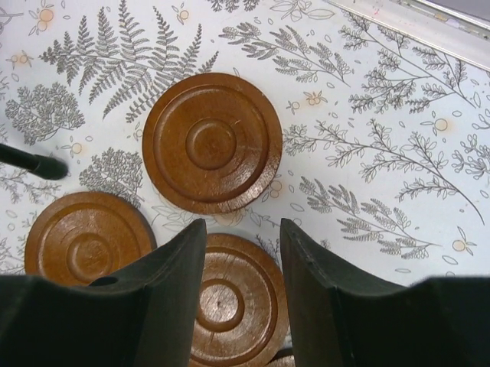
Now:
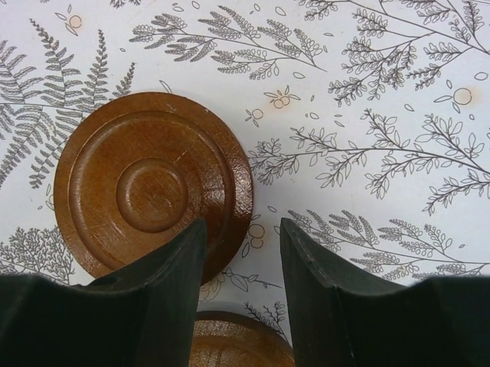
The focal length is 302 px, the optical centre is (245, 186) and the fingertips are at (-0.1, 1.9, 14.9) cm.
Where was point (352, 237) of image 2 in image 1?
[341, 205]
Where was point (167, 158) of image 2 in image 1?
[227, 121]
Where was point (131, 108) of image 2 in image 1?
[211, 82]
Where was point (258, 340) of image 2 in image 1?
[260, 258]
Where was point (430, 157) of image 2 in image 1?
[409, 162]
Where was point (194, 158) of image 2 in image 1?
[246, 125]
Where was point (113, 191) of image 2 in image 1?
[185, 135]
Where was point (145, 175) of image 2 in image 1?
[208, 129]
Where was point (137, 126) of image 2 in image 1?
[212, 95]
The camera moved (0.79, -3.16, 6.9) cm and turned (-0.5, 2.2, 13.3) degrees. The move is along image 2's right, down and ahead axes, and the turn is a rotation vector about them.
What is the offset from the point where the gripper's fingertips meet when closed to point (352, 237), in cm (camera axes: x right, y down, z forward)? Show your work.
In image 1: (341, 205)
Lens distortion: small
Corrected for the turn = (341, 205) rotated by (0.5, -2.2, -13.3) degrees = (330, 181)
Disparity in y = 181 - 237 = -56 px
Pixels from centre = 181 - 186 = -5 px
Depth = (focal length · move down - pixels from centre · move ahead) / disparity = (302 · (-3.16) - (-5) · 6.9) / (-56) = (-954.32 - (-34.5)) / (-56) = -919.82 / (-56) = 16.4 cm
Right of the camera = (x - centre x) · depth / focal length = (352 - 245) · 16.4 / 302 = 5.8 cm
Down from the camera = (y - centre y) · depth / focal length = (237 - 186) · 16.4 / 302 = 2.8 cm
From the fingertips = (right, down, depth) - fingertips = (5.8, 2.8, 16.4) - (-0.1, 1.9, 14.9) = (5.9, 0.9, 1.5) cm
Between the fingers? no
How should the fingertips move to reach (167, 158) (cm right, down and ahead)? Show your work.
In image 1: (227, 121)
Lens distortion: small
Corrected for the turn = (227, 121) rotated by (0.5, -2.2, -13.3) degrees = (201, 125)
Disparity in x = 201 - 167 = 34 px
Pixels from centre = 201 - 245 = -44 px
Depth = (focal length · move right - pixels from centre · move ahead) / disparity = (302 · 0.79 - (-44) · 6.9) / 34 = (238.58 - (-303.6)) / 34 = 542.18 / 34 = 15.9 cm
Right of the camera = (x - centre x) · depth / focal length = (167 - 245) · 15.9 / 302 = -4.1 cm
Down from the camera = (y - centre y) · depth / focal length = (158 - 186) · 15.9 / 302 = -1.5 cm
From the fingertips = (right, down, depth) - fingertips = (-4.1, -1.5, 15.9) - (-0.1, 1.9, 14.9) = (-4.0, -3.4, 1.0) cm
Between the fingers? no
